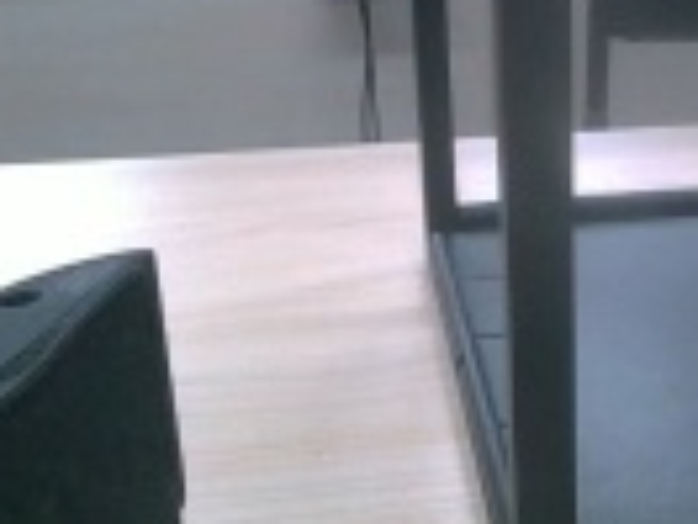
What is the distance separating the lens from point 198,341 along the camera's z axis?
1.229 ft

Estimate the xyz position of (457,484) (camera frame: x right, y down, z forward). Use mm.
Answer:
(27, 54, 283)

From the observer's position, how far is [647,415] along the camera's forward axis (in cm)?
27.6

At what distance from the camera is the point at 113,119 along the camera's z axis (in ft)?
5.160

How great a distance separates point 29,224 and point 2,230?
12 millimetres

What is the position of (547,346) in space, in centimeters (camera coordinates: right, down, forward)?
(3.4, 1.4, 19.4)

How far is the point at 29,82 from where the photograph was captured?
1.555m

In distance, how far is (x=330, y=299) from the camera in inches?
15.73

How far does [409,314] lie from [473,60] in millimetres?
1203

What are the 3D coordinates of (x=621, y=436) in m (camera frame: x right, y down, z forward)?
(0.064, 0.041, 0.267)

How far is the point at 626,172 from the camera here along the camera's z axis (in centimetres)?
46.8

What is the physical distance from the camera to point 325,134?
158.7 centimetres

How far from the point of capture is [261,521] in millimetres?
272

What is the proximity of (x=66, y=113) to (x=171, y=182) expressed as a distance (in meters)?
1.072

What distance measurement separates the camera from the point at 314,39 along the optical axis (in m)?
1.540

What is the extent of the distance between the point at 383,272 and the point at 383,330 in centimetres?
5.3
